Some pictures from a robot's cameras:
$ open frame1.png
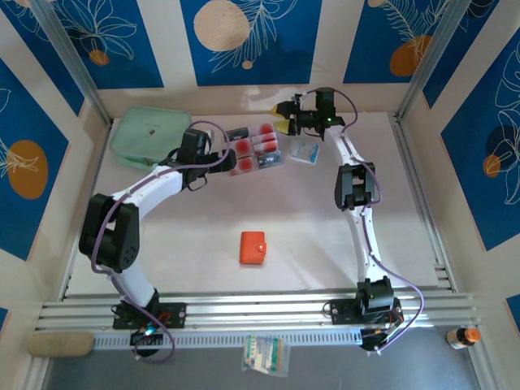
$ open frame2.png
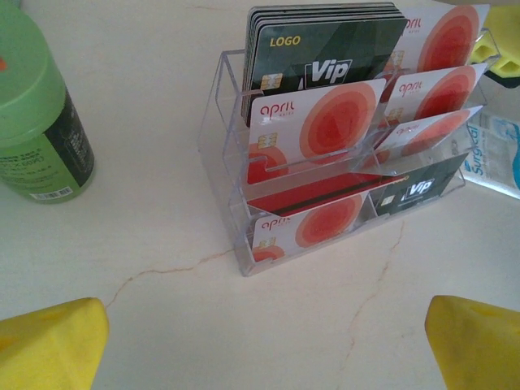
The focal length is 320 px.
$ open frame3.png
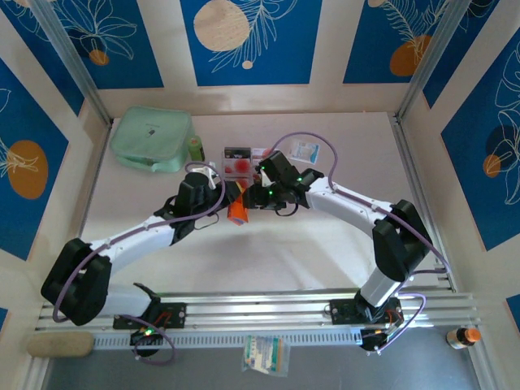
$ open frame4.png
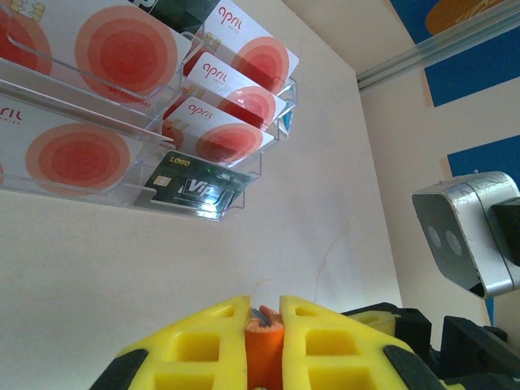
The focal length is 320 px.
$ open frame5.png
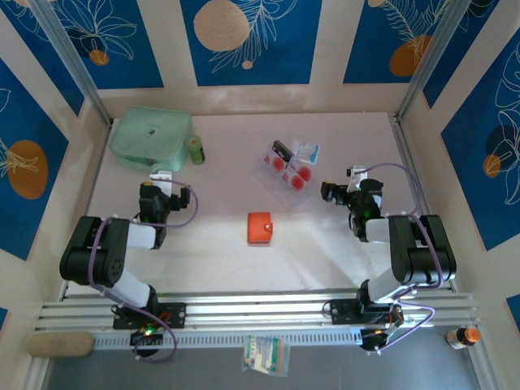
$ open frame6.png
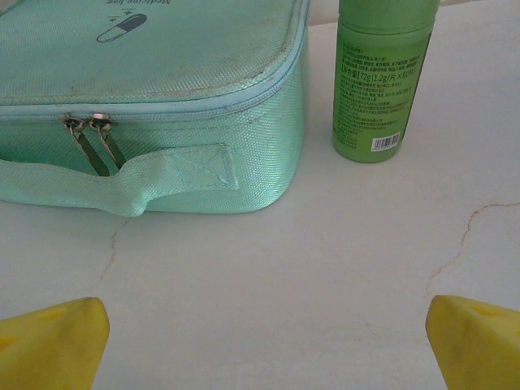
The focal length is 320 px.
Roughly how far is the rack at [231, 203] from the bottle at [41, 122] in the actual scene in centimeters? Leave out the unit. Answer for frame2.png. 13.0
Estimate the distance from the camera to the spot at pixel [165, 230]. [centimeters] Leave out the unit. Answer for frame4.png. 25.0
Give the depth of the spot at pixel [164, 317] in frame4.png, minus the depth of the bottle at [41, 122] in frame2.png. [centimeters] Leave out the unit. 11.0
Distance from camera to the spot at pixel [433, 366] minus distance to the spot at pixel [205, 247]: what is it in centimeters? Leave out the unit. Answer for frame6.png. -5.5
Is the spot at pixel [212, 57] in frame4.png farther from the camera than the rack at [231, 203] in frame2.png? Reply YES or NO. NO.
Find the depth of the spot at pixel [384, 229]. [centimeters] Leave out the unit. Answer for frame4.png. 62.3
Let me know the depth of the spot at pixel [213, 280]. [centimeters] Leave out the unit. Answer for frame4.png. 27.5
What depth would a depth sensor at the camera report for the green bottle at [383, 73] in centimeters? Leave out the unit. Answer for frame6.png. 17.1
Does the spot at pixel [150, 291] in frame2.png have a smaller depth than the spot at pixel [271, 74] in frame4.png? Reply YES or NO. YES.
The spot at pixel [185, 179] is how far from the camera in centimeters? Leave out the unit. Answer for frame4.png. 23.6
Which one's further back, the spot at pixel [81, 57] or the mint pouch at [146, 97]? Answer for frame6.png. spot at pixel [81, 57]
